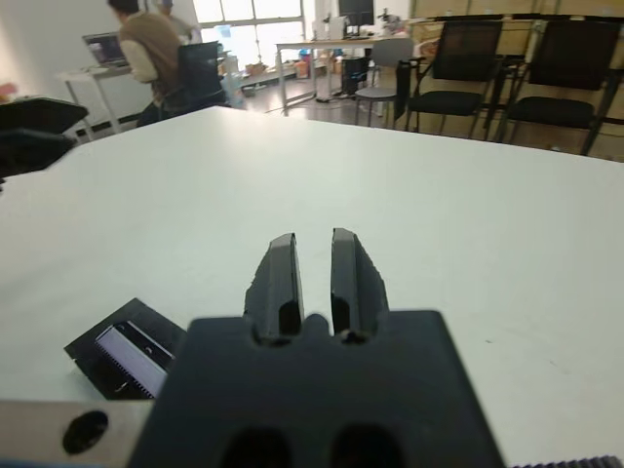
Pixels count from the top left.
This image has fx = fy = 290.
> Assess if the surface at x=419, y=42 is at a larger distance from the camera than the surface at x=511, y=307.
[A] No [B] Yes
[B] Yes
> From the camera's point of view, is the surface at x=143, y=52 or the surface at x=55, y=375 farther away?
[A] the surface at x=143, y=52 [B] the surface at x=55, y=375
[A] the surface at x=143, y=52
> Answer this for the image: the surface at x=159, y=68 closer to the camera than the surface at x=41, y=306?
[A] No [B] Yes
[A] No
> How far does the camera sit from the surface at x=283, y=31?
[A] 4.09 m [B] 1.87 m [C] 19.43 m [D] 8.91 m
[A] 4.09 m
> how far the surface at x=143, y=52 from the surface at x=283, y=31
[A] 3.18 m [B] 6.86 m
[A] 3.18 m
